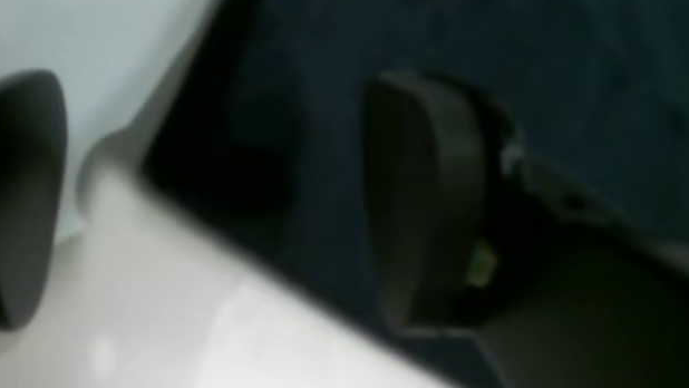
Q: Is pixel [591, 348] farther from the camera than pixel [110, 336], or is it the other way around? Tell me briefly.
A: Looks like pixel [110, 336].
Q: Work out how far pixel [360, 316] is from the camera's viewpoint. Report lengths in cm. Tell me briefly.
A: Approximately 16.0 cm.
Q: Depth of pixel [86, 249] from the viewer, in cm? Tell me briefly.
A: 12.3 cm or so.
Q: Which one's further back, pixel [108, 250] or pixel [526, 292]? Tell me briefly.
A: I think pixel [108, 250].
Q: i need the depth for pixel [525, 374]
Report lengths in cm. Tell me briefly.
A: 8.7 cm from the camera.
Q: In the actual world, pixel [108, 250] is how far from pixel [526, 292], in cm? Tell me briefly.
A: Around 8.3 cm.
